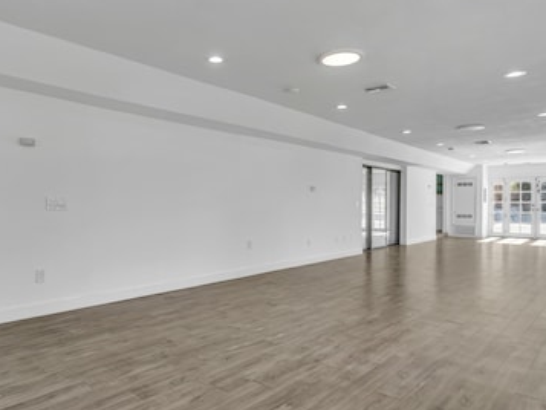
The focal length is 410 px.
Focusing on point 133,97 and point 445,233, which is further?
point 445,233

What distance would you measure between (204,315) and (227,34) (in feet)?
9.12

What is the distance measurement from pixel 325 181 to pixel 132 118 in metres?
4.80

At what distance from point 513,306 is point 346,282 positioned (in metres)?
2.05

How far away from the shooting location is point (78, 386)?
2508 millimetres

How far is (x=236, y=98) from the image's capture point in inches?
219

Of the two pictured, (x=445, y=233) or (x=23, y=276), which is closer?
(x=23, y=276)

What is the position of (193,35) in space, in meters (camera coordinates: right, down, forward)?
(-0.73, -1.52, 3.61)

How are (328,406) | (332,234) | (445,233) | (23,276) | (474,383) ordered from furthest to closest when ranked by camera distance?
(445,233) → (332,234) → (23,276) → (474,383) → (328,406)

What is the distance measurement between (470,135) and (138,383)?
851 cm

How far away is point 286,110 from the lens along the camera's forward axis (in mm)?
6541

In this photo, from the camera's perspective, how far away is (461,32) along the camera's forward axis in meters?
3.81

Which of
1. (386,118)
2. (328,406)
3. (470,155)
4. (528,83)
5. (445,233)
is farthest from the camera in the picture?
(445,233)

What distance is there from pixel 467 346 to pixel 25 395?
339cm

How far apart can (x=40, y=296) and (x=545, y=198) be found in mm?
15132

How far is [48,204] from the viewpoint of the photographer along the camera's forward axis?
13.1ft

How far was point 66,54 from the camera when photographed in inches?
144

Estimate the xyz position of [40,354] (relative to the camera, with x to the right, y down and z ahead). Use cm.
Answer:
(-183, 117, 297)

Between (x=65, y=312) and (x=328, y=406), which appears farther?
(x=65, y=312)

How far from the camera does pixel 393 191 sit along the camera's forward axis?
11.9m

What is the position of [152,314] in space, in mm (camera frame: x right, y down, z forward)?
(-1306, 1170, 4207)

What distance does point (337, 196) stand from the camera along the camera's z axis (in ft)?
30.0

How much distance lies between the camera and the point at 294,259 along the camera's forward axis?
25.4 ft
